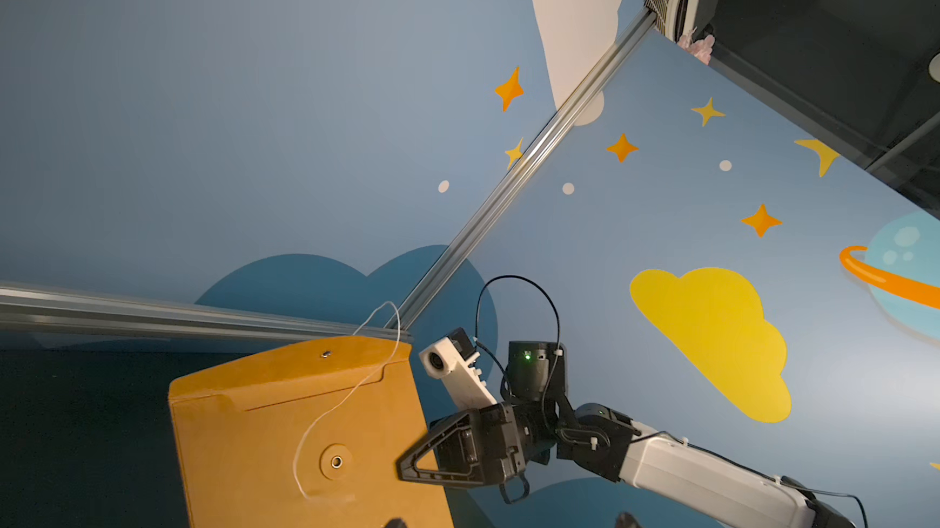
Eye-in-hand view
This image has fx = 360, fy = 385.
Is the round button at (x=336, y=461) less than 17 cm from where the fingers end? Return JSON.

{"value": false}

